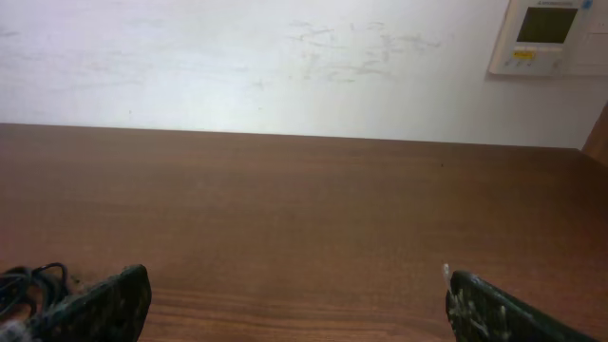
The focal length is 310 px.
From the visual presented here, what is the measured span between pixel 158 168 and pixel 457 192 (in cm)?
46.8

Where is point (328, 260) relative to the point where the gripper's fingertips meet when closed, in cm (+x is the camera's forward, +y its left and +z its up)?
(23.7, -2.9, -6.3)

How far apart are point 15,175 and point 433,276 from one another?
1.949ft

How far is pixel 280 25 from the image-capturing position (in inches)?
20.97

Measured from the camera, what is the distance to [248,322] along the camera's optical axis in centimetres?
26.5

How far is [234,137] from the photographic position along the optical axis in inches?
24.07

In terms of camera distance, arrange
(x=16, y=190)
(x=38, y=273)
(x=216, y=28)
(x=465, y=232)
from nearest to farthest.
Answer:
(x=38, y=273) → (x=465, y=232) → (x=16, y=190) → (x=216, y=28)

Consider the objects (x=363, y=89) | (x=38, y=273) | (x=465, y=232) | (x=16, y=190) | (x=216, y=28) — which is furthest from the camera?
(x=363, y=89)

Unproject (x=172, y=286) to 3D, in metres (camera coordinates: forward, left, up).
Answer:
(0.295, 0.124, -0.112)

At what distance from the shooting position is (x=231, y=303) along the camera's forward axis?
0.924 feet

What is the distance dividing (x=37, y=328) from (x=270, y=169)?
44.6 cm

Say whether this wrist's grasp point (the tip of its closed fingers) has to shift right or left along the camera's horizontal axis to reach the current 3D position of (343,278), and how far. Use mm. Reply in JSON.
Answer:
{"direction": "right", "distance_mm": 43}

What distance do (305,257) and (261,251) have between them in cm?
4.9

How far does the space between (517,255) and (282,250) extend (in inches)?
10.59

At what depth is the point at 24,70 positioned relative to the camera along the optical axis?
0.581 meters

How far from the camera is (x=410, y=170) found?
51.9cm

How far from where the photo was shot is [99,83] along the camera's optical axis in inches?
23.18

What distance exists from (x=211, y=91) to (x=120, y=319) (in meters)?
0.561

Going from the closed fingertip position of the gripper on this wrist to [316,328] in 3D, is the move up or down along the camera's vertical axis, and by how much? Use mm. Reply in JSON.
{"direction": "down", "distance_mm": 101}

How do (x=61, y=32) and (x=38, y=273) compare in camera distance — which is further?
(x=61, y=32)

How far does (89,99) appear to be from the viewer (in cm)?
60.5

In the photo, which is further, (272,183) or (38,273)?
(272,183)

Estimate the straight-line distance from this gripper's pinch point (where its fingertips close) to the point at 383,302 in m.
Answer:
0.227

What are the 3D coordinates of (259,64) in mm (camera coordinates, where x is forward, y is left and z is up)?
(565, 76, 194)

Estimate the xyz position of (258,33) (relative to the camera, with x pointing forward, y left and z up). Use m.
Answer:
(0.540, 0.075, 0.240)

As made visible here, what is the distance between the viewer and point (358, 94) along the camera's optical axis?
1.928 feet

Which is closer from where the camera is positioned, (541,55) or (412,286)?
(412,286)
